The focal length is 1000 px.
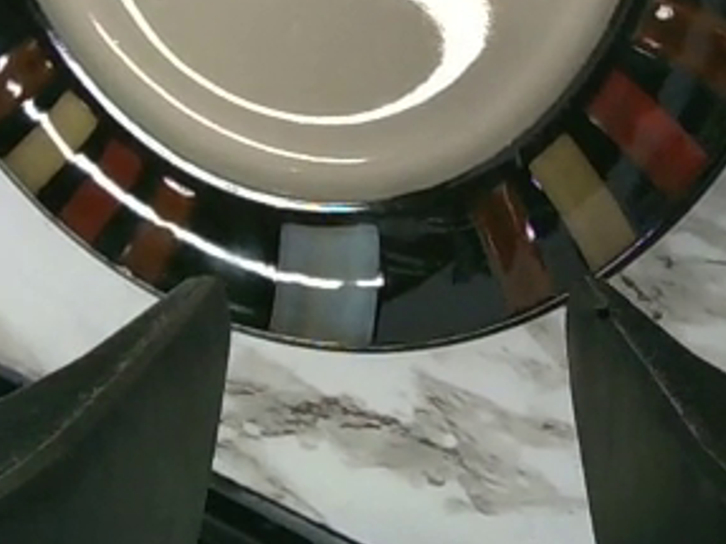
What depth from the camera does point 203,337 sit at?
0.137 m

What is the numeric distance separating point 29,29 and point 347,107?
87 millimetres

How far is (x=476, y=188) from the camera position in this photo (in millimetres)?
212

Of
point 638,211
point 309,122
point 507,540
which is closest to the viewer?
point 638,211

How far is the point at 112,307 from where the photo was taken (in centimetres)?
32.2

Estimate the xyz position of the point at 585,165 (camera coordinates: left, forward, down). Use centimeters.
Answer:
(-4.4, 19.4, -2.1)

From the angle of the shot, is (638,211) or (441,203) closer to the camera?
(638,211)

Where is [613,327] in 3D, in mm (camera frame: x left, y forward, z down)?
(-30, 118, 7)

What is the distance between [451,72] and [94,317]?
6.61 inches

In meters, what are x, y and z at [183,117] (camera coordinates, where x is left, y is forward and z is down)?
(0.044, 0.243, -0.038)

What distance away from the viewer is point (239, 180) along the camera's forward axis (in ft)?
0.792

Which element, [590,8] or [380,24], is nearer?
[590,8]

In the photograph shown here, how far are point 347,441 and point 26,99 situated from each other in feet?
0.436

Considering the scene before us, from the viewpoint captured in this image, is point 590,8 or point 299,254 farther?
point 299,254

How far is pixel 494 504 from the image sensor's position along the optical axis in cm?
28.9

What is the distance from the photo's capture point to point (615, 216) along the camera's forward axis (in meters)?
0.190

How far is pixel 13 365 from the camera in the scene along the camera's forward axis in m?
0.355

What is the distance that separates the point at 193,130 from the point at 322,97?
0.120ft

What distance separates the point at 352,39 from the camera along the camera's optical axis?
217 mm

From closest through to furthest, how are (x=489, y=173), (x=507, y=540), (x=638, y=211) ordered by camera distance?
(x=638, y=211), (x=489, y=173), (x=507, y=540)

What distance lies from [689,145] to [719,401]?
0.094 m

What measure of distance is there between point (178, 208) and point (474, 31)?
89 millimetres

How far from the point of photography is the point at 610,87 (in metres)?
0.187
